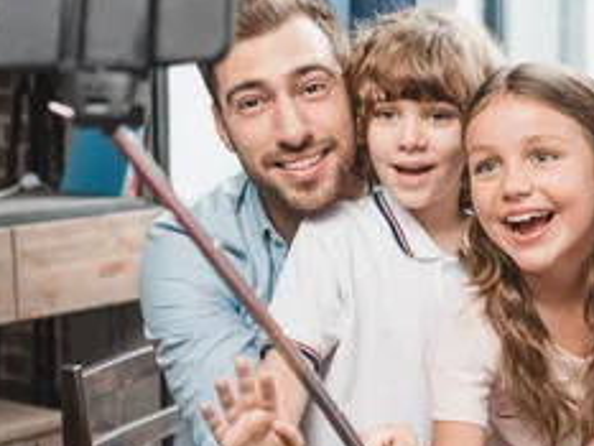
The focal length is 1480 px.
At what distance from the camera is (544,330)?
1.42 metres

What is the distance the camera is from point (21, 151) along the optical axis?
3.73 m

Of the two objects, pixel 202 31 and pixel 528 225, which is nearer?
pixel 202 31

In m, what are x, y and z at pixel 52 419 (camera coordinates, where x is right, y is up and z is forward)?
(-0.50, -0.40, 3.11)

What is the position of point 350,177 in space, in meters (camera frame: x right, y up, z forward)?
(0.06, 0.05, 1.63)

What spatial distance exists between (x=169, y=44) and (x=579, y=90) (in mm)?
856

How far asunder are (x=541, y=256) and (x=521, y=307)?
0.19ft

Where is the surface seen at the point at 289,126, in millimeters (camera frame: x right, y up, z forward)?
(-7, 103, 1587)

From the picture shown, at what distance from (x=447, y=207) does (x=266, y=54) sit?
0.25 metres

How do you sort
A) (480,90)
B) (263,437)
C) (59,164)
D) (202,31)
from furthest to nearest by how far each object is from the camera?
1. (59,164)
2. (480,90)
3. (263,437)
4. (202,31)

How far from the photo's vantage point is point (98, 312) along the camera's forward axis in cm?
345

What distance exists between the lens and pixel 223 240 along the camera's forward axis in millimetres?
1724

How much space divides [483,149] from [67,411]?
0.52 m

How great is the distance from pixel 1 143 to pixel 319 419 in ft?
8.06

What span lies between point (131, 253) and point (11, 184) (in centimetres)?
67

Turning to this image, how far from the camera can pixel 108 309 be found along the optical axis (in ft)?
11.2

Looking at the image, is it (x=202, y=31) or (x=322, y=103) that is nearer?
(x=202, y=31)

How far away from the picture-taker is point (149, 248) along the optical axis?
5.61 ft

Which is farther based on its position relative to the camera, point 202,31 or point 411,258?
point 411,258

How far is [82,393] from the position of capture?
1554 mm

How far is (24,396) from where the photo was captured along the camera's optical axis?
12.6ft

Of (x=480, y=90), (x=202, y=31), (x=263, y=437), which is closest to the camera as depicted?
(x=202, y=31)

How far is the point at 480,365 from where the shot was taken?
4.57ft
